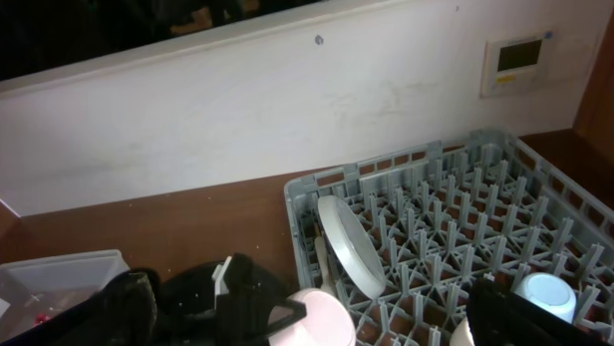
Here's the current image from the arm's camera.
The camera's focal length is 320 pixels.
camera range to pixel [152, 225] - 0.852 m
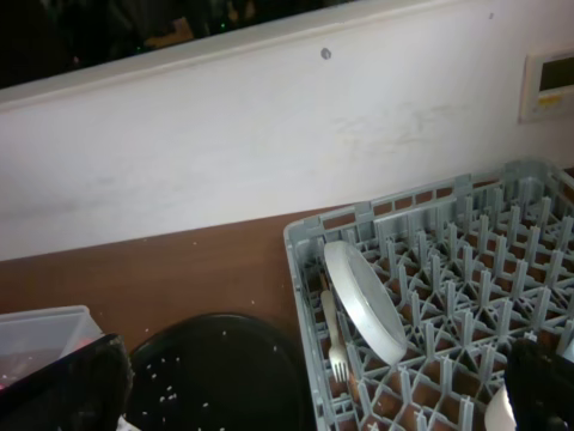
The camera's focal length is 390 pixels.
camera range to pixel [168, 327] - 0.732 m
